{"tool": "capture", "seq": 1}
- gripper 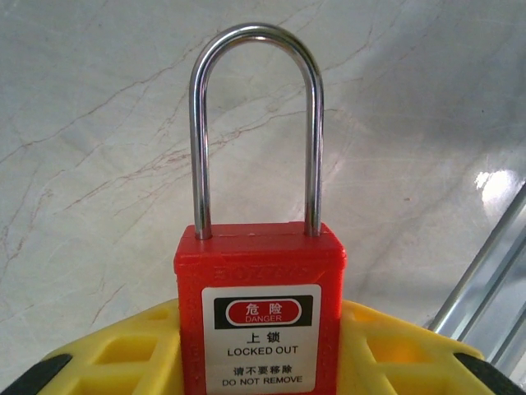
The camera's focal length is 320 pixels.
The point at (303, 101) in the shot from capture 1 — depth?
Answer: 13.0 cm
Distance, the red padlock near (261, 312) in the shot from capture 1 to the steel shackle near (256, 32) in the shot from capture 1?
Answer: 6.0 cm
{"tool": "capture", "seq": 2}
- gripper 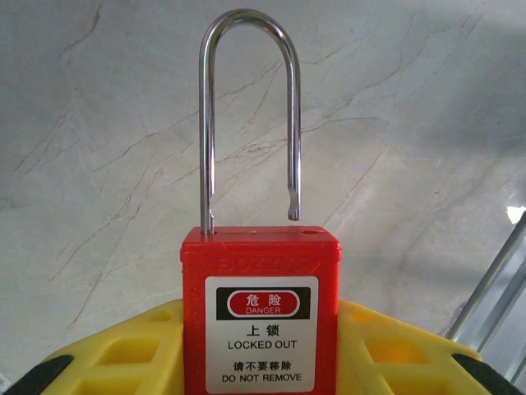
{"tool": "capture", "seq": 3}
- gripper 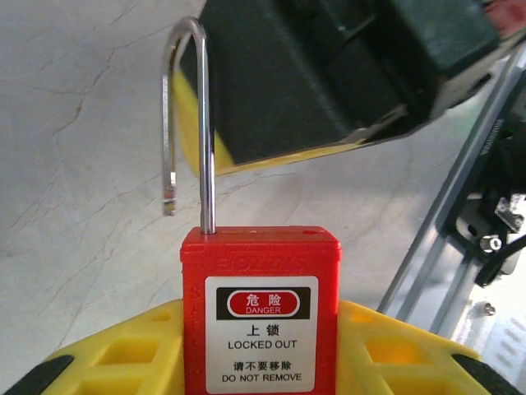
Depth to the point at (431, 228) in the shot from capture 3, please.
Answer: 25.3 cm
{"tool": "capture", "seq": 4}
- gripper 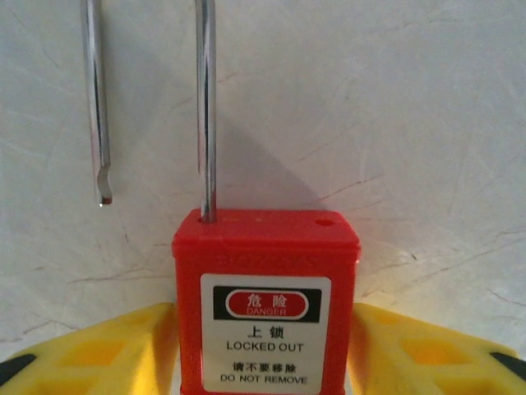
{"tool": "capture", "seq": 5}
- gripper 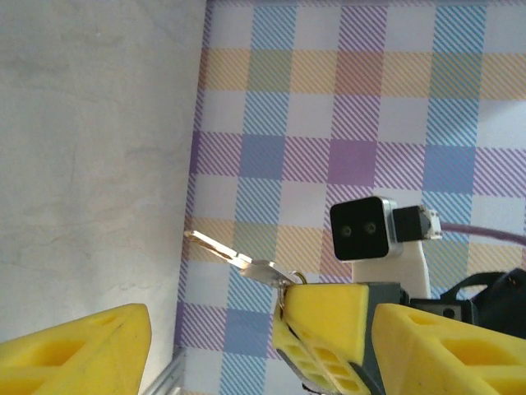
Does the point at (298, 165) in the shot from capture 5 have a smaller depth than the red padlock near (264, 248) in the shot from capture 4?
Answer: no
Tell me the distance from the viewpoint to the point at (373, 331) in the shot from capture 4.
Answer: 7.3 cm
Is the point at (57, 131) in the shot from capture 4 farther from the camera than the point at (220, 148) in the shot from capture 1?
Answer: no
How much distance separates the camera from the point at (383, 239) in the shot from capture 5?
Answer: 20.8 cm
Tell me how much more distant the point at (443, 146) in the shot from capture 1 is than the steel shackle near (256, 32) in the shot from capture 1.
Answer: 8.3 cm
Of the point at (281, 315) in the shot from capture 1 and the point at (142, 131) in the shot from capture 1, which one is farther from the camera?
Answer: the point at (142, 131) in the shot from capture 1
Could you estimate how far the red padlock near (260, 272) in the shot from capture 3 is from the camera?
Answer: 7.5 cm
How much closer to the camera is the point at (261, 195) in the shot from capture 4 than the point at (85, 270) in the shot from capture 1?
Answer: 3.2 cm
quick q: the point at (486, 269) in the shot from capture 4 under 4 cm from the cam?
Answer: no
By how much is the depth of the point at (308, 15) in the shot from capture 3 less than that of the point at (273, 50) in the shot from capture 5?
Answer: 57.1 cm
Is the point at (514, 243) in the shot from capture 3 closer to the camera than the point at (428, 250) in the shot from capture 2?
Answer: no
